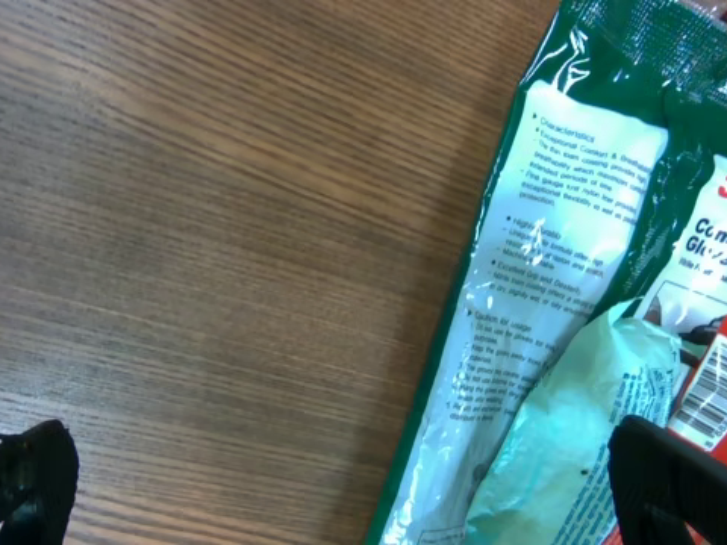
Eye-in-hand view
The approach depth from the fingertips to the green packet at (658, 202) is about 9.0 cm.
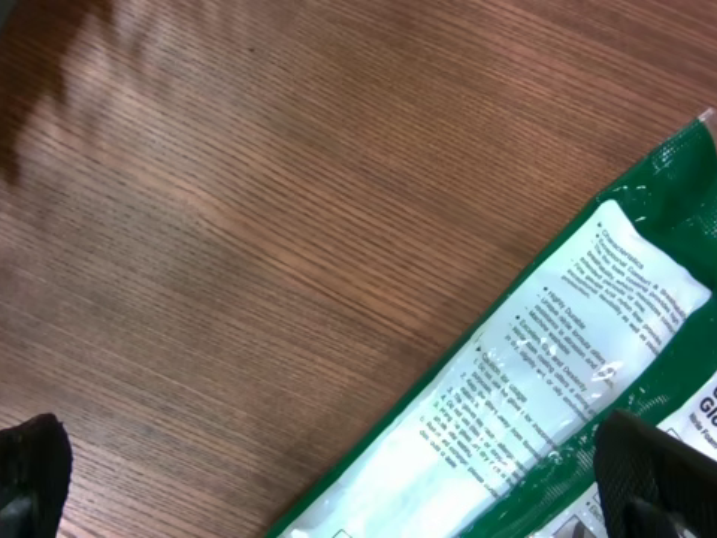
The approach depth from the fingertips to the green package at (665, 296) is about 8.7 cm.
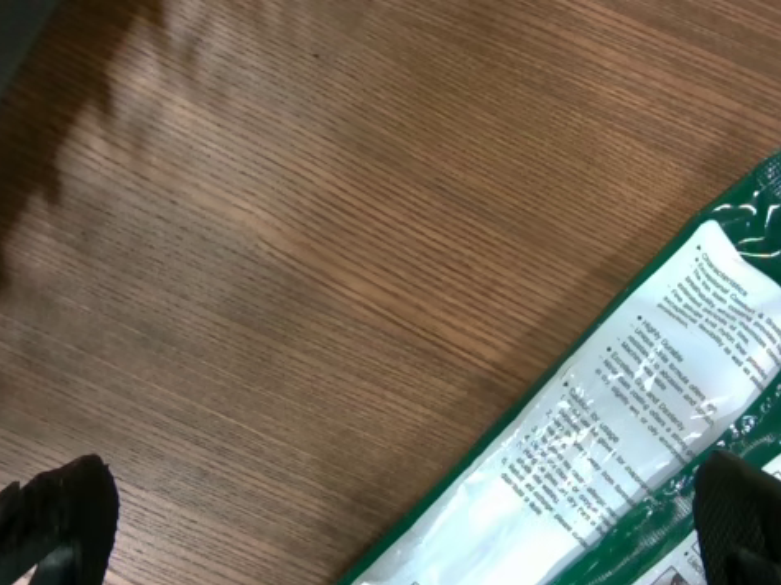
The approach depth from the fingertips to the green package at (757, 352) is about 8.1 cm.
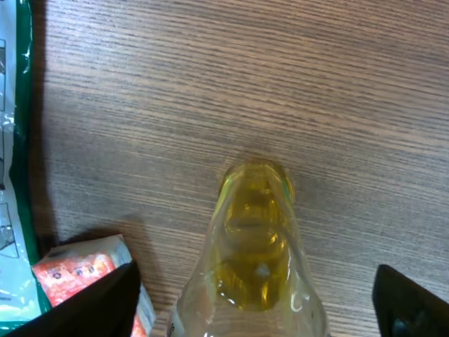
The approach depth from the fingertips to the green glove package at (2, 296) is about 7.9 cm.
